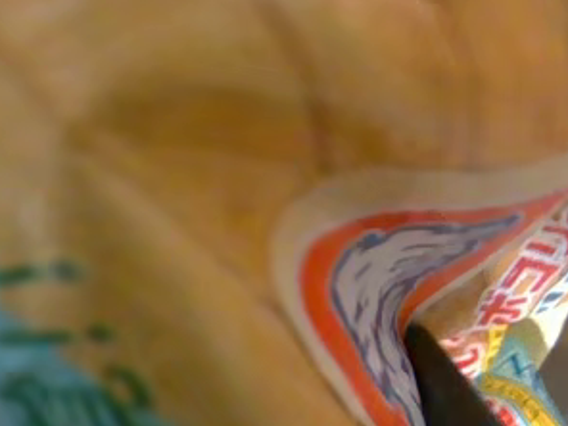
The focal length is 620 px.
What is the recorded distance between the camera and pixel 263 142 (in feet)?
0.304

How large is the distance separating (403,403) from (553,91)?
0.066m

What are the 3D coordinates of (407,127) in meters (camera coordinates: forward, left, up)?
(0.099, -0.020, 0.014)

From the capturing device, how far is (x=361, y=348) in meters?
0.079

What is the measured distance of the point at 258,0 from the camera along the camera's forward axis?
0.086 metres

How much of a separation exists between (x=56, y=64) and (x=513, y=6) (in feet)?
0.240

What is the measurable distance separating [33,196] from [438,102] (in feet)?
0.207

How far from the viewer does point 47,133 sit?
0.268 ft

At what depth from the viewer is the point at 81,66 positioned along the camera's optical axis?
0.081 meters

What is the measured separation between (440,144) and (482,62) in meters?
0.016

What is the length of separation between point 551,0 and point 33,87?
0.279 ft

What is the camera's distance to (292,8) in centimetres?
8.8

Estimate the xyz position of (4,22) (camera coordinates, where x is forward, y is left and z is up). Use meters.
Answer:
(0.077, 0.035, 0.024)

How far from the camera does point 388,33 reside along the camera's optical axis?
0.094 meters

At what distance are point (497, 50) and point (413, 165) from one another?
25 millimetres

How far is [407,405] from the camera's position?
2.84 inches

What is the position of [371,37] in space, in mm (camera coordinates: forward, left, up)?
(93, -13, 27)

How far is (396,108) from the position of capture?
0.097 metres
